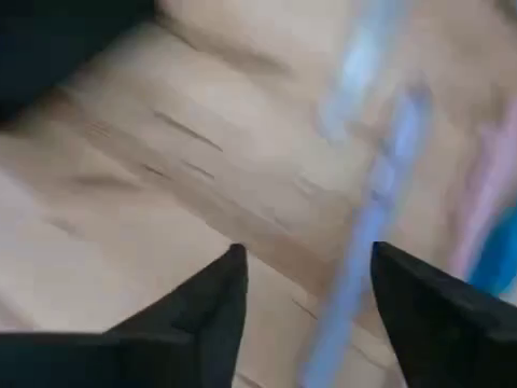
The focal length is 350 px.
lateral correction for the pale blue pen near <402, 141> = 4.0 cm right
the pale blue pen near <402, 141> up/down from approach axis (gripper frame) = 2.7 cm up
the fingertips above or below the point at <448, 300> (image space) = above
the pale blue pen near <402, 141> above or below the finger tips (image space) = above
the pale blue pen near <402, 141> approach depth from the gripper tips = 4.4 cm
